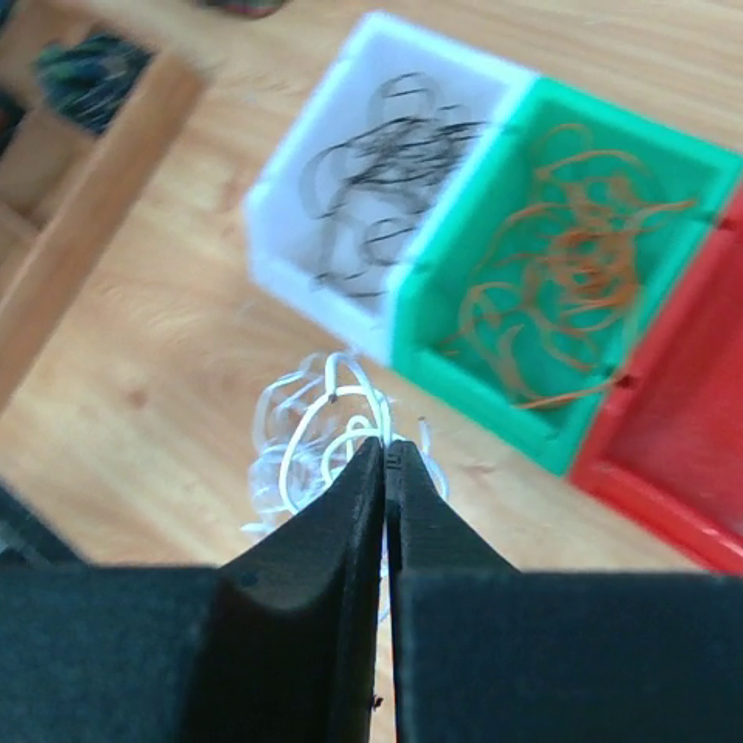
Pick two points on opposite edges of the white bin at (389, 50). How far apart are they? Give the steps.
True span ≈ 18.5 cm
Opposite edges: (301, 312), (442, 36)
Apparent span = √((442 - 301)² + (312 - 36)²) = 310 px
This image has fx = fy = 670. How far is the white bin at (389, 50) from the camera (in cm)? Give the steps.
Distance from the camera = focal length × true span / apparent span = 670 × 18.5 / 310 = 40.0 cm
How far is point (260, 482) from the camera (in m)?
0.450
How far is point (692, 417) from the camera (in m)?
0.373
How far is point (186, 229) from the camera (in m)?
0.515
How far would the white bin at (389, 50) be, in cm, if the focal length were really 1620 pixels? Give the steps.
Distance from the camera = focal length × true span / apparent span = 1620 × 18.5 / 310 = 96.7 cm
